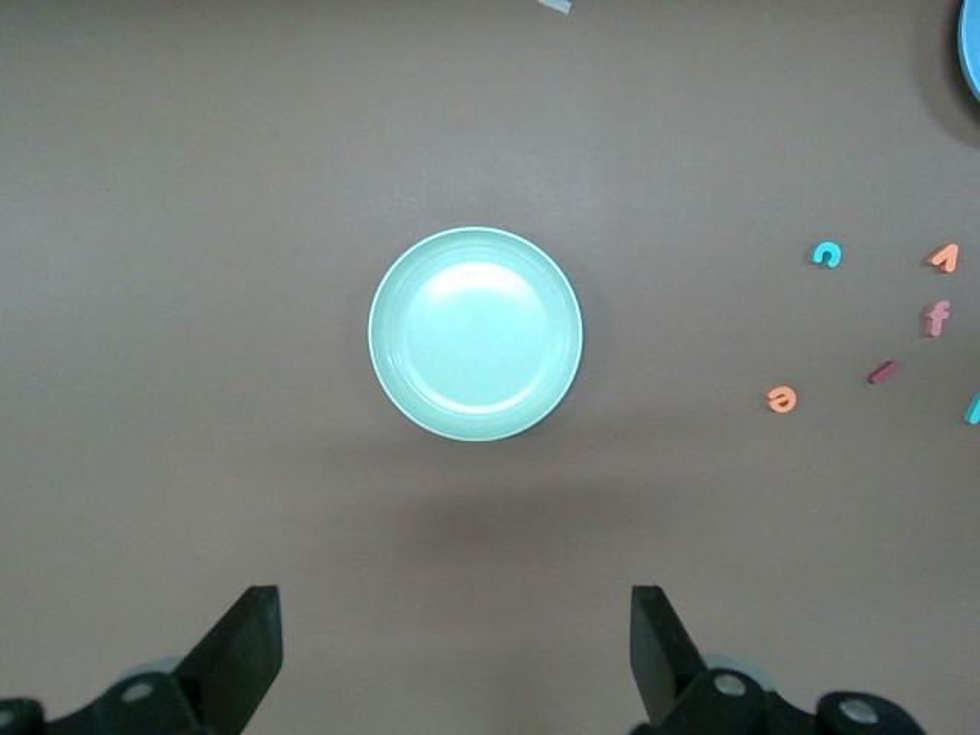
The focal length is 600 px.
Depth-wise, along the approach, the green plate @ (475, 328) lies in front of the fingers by 41 centimetres.
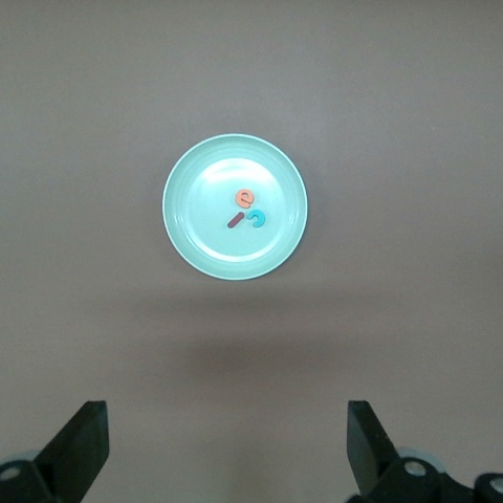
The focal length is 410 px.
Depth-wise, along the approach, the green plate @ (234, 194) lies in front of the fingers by 42 centimetres.
